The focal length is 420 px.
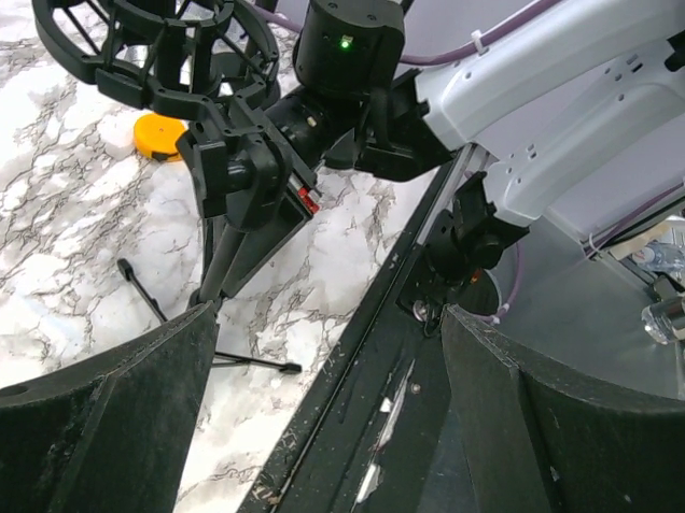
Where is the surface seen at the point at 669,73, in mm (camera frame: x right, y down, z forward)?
(241, -135, 307)

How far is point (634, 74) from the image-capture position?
1.068 ft

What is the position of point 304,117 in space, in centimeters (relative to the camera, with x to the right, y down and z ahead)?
(-2.8, -10.3, 31.5)

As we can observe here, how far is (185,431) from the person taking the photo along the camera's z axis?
0.389 feet

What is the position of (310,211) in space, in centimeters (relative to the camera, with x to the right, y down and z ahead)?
(-2.2, -3.1, 29.4)

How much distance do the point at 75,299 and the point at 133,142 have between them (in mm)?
194

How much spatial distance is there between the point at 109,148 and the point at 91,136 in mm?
23

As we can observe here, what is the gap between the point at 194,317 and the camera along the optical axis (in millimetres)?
129

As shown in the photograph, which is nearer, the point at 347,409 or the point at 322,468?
the point at 322,468

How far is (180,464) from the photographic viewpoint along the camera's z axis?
0.380 ft

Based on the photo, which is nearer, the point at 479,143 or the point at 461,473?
the point at 461,473

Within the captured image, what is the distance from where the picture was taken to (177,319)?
127mm

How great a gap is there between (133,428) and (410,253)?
503 mm

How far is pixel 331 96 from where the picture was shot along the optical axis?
32.0 centimetres

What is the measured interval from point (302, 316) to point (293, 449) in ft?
0.43

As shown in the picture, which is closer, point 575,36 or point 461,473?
point 575,36

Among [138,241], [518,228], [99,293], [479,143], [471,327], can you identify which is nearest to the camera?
[471,327]

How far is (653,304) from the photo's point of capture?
2.441ft

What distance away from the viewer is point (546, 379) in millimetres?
81

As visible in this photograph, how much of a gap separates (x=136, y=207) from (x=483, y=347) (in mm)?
421

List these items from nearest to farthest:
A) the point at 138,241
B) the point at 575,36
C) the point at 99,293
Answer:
the point at 575,36 < the point at 99,293 < the point at 138,241

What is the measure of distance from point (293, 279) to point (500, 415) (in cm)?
39.2

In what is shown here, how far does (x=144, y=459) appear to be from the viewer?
0.10 metres
